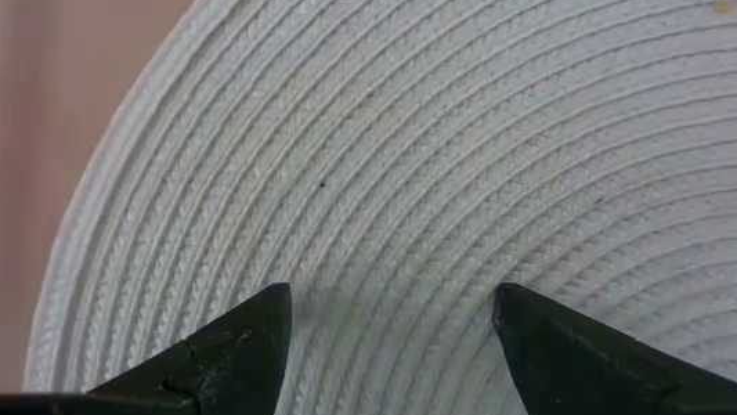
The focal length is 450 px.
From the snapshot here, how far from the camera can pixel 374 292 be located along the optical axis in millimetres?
107

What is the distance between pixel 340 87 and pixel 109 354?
0.089 m

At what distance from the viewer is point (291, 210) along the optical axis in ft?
0.355

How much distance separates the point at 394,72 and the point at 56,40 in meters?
0.085

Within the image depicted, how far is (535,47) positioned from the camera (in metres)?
0.105

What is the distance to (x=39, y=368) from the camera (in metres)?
0.111

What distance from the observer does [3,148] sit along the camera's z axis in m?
0.112

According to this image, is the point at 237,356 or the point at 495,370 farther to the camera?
the point at 495,370

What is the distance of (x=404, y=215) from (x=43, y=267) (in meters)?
0.093

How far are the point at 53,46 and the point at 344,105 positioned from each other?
76 mm

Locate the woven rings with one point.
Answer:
[462, 137]

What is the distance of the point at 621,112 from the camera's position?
4.08 inches

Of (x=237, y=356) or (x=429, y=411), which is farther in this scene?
(x=429, y=411)

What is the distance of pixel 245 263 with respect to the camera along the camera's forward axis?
0.357 ft

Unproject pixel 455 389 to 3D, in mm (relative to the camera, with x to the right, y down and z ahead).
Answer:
(20, 43, 104)

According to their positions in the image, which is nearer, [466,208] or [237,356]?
[237,356]

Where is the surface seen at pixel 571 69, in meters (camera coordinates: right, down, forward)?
(0.046, -0.031, 0.104)

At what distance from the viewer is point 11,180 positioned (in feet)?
0.367
